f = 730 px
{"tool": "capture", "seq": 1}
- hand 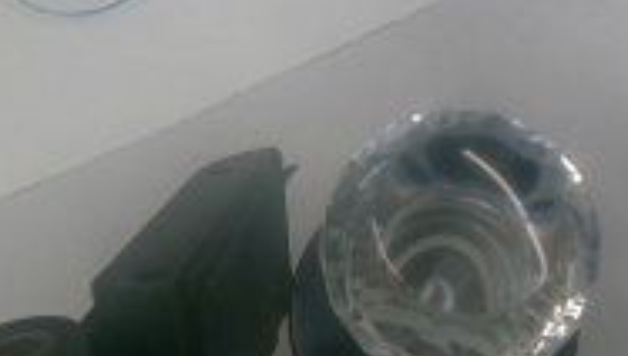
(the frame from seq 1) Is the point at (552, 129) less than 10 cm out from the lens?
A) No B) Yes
A)
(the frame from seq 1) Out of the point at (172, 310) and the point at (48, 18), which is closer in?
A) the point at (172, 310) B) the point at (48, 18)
A)
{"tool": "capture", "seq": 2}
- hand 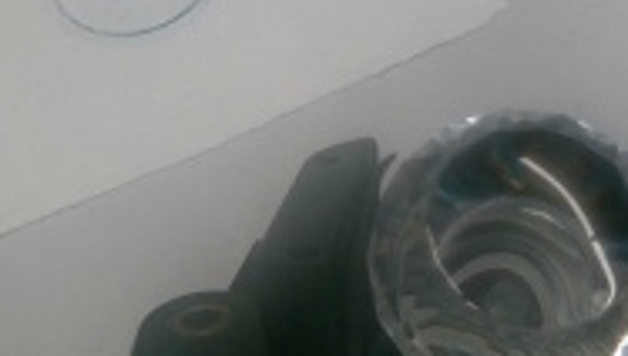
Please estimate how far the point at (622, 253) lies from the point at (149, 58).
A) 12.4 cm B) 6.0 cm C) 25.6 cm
A)
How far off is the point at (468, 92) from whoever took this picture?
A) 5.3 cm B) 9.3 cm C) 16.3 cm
C)
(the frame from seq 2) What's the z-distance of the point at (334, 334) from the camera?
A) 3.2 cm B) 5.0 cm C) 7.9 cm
C)
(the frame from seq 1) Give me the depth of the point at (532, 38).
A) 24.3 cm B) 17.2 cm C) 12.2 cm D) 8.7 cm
B)
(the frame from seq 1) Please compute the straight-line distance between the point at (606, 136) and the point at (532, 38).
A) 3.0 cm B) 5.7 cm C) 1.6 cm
A)
